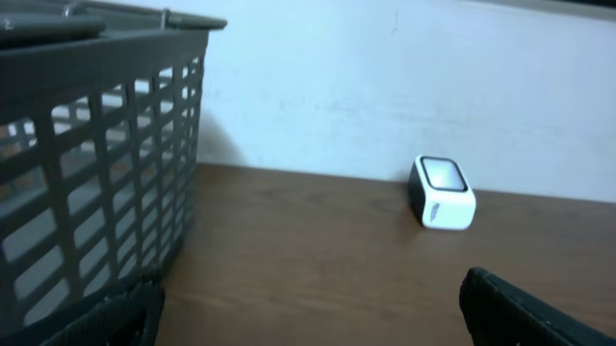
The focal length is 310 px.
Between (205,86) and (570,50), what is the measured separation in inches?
25.47

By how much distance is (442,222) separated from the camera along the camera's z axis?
52.1cm

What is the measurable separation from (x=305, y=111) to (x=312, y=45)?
0.373 feet

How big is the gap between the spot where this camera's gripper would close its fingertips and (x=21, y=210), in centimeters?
13.0

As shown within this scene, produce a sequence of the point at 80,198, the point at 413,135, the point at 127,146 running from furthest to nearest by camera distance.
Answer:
the point at 413,135
the point at 127,146
the point at 80,198

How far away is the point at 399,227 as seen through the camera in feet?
1.691

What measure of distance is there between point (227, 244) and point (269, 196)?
142mm

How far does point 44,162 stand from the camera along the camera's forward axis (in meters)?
0.140

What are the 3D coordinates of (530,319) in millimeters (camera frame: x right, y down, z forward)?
(46, 31, 65)

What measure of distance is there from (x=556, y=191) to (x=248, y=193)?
66.9cm

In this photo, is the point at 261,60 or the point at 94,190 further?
the point at 261,60

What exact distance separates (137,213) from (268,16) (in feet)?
1.291

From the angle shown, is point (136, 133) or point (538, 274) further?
point (538, 274)

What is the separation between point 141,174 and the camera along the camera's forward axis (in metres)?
0.236

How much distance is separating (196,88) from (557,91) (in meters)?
0.641

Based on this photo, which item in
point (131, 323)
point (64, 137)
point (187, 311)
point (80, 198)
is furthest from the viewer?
point (187, 311)

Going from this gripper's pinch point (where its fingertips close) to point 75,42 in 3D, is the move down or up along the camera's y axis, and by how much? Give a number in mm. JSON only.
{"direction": "up", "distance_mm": 94}

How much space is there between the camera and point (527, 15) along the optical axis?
516 mm

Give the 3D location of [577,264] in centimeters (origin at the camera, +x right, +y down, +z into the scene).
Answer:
(41.9, 14.3, 48.5)

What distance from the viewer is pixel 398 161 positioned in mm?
635

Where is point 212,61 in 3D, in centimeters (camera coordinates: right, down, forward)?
(-16.8, -19.2, 53.5)

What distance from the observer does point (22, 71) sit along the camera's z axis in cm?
11.8

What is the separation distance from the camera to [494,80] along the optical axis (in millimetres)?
564

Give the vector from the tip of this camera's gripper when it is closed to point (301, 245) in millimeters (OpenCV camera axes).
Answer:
(-11, 68, 350)

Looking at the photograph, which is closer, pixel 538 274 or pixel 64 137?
pixel 64 137

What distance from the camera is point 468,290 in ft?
0.297

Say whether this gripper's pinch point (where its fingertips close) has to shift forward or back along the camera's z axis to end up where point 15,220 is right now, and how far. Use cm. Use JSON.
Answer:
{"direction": "forward", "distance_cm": 3.6}
